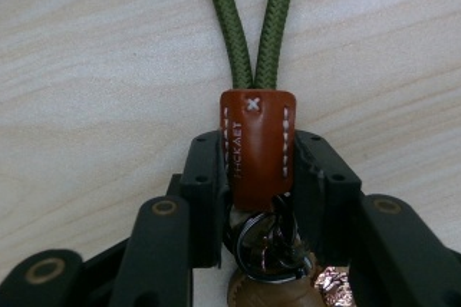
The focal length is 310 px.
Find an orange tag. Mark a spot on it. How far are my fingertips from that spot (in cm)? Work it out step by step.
Where the fingertips would meet: pixel (257, 155), depth ≈ 11.4 cm
Orange tag: pixel (257, 109), depth ≈ 8.9 cm
Ahead = object depth - fingertip depth = 8.9 - 11.4 = -2.5 cm
Right of the fingertips ≈ -0.2 cm
Down from the fingertips ≈ -1.5 cm
Total distance = sqrt(ahead^2 + right^2 + down^2) = sqrt((-2.5)^2 + (-0.2)^2 + (-1.5)^2) = 2.9 cm
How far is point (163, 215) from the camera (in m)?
0.07
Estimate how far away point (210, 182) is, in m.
0.07
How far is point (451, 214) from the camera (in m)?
0.11
